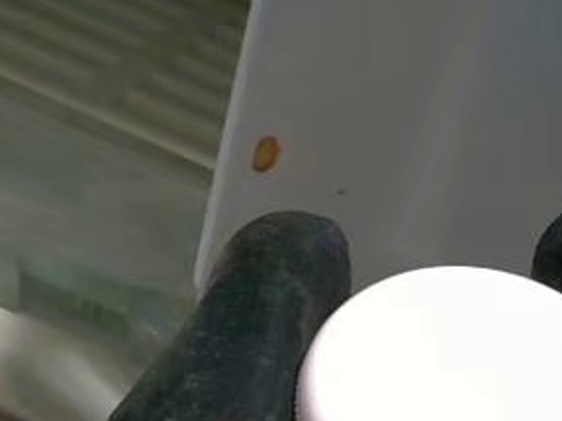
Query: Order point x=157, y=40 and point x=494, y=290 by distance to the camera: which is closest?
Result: point x=494, y=290
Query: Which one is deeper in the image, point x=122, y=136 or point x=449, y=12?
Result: point x=122, y=136
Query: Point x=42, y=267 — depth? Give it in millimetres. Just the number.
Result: 708
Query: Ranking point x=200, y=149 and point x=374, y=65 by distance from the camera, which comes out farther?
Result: point x=200, y=149
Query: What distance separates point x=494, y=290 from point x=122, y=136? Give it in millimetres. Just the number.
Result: 541
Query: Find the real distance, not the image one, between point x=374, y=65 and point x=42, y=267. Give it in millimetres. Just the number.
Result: 524
